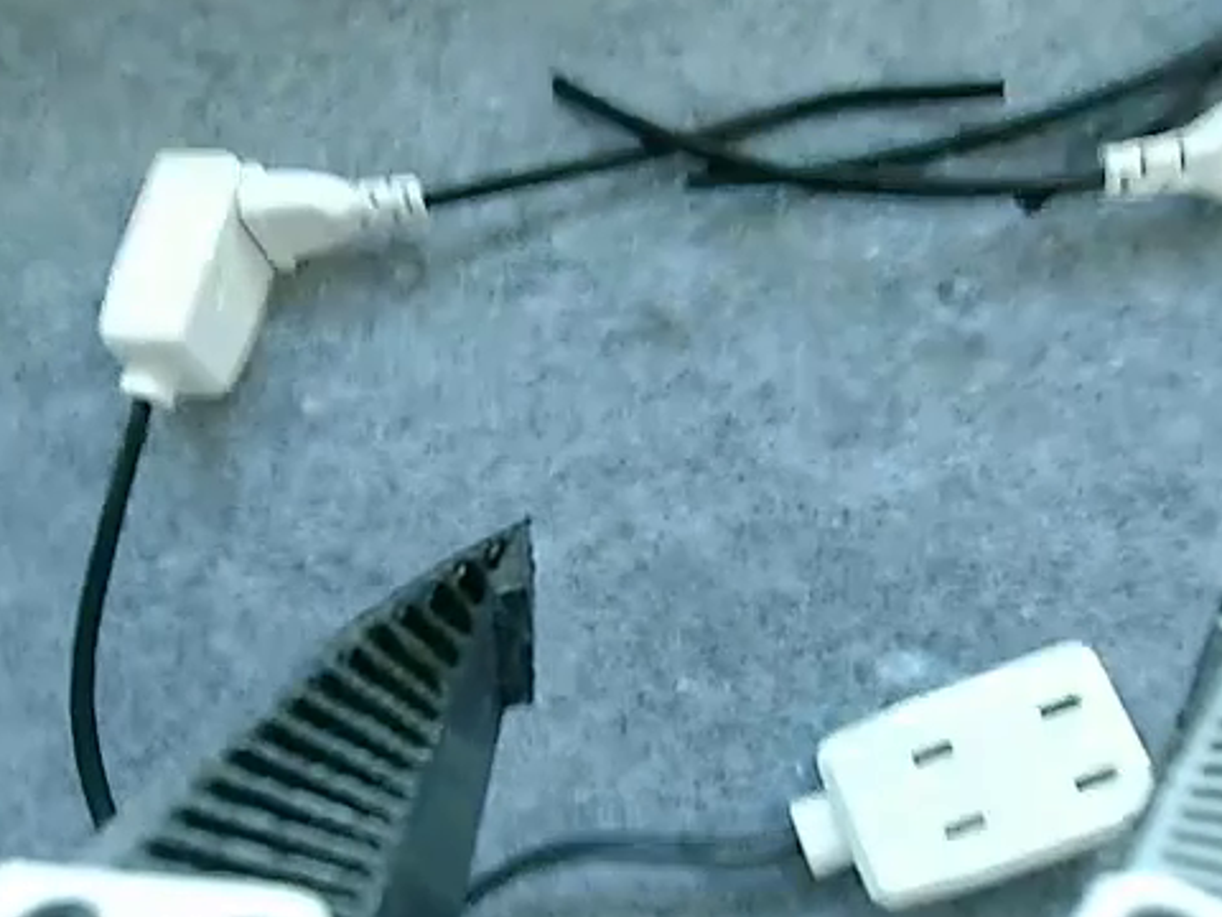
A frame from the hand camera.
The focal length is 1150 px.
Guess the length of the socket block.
around 5.6 centimetres
